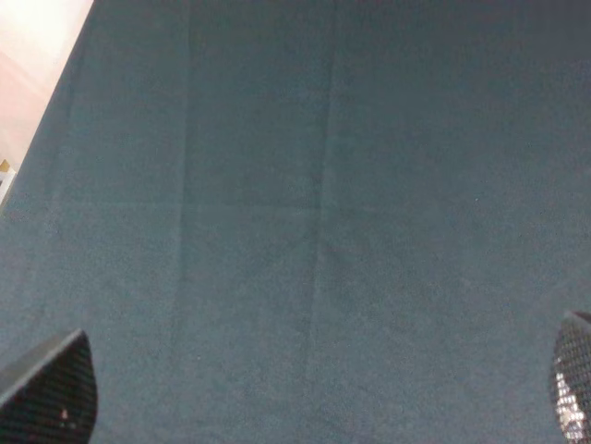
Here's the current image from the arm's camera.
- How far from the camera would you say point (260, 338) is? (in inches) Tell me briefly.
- Point (260, 338) is at a depth of 14.7in.
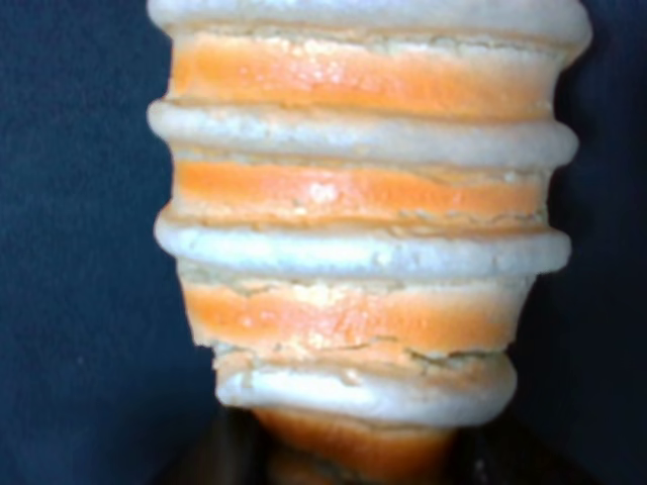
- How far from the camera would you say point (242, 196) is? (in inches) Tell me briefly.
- Point (242, 196) is at a depth of 3.3in.
